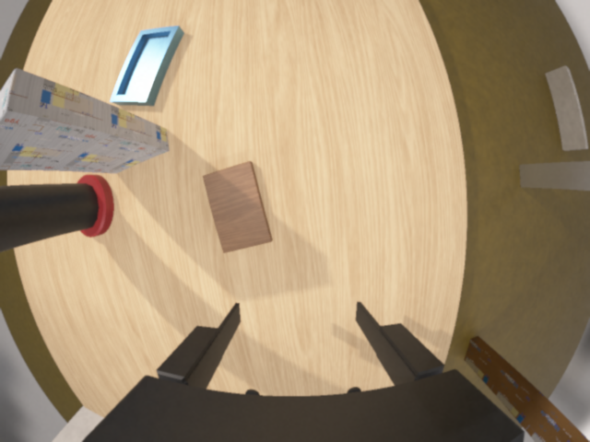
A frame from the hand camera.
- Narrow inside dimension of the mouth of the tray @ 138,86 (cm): 5.4
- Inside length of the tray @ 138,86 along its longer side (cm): 10.0
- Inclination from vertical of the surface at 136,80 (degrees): 90
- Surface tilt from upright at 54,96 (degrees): 0
